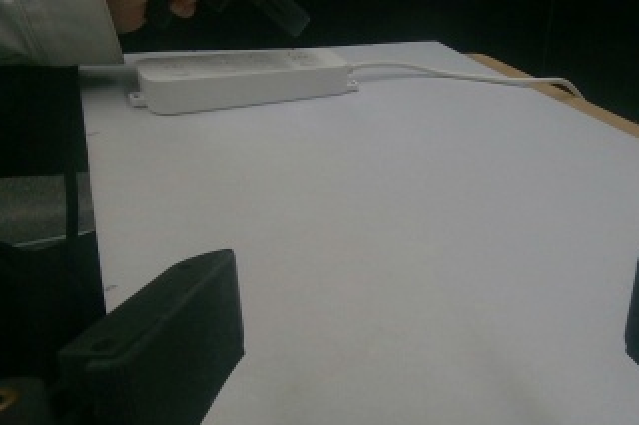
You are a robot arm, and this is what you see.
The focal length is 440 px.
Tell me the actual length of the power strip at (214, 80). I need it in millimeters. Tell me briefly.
The longest side of the power strip at (214, 80) is approximately 205 mm.
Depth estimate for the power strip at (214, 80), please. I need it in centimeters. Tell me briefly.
The range from the camera to the power strip at (214, 80) is 39.8 cm.
